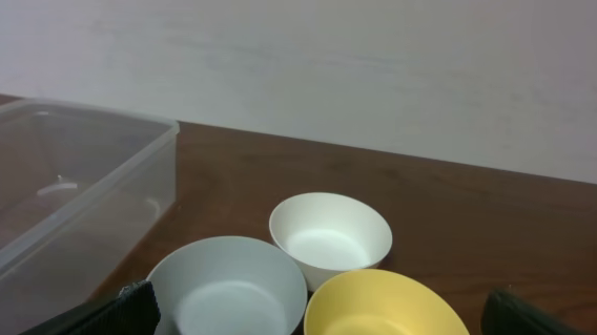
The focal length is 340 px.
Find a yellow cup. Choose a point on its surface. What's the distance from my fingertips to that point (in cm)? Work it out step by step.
Where the fingertips would meet: pixel (313, 312), depth ≈ 9.5 cm
Yellow cup: pixel (386, 332), depth ≈ 29.1 cm
Ahead = object depth - fingertip depth = 29.1 - 9.5 = 19.6 cm
Right of the fingertips ≈ 6.2 cm
Down from the fingertips ≈ 8.9 cm
Straight-line distance = sqrt(ahead^2 + right^2 + down^2) = sqrt(19.6^2 + 6.2^2 + 8.9^2) = 22.4 cm
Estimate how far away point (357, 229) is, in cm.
38.0
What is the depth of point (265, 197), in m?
0.447
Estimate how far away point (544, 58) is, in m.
0.512
